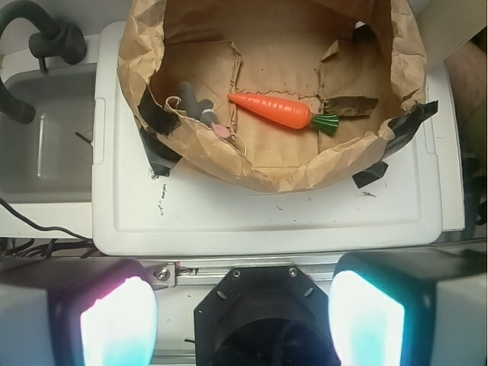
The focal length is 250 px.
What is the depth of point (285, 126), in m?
0.285
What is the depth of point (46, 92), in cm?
30.5
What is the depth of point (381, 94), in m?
0.276
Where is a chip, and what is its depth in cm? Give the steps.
Position in the image: (349, 106)
Endpoints: (349, 96), (349, 117)
Span in the image = 117 − 96 = 21 px
True span ≈ 2.2 cm
Depth = focal length × true span / span in the image = 250 × 2.2 / 21 = 26.2 cm
